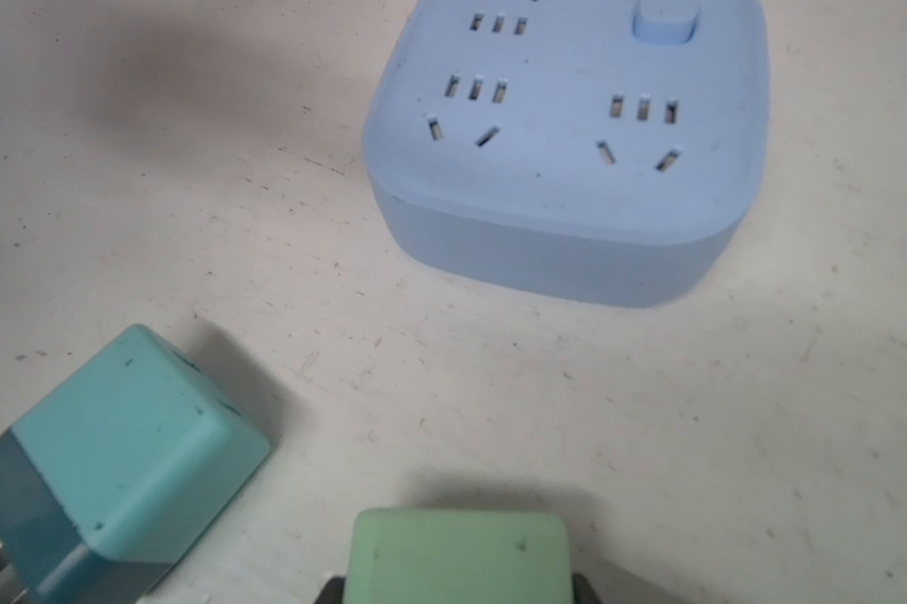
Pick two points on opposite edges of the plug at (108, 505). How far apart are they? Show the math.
True span ≈ 4.4 cm
Endpoints: (21, 417), (170, 567)
Span in pixels = √((170 − 21)² + (567 − 417)²) = 211 px
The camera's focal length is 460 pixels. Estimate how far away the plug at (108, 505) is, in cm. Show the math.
Depth = focal length × true span / span in pixels = 460 × 4.4 / 211 = 9.6 cm
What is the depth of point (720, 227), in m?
0.10
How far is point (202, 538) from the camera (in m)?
0.11
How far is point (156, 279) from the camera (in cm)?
14.5
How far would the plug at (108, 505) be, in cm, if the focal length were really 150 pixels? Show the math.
Depth = focal length × true span / span in pixels = 150 × 4.4 / 211 = 3.1 cm
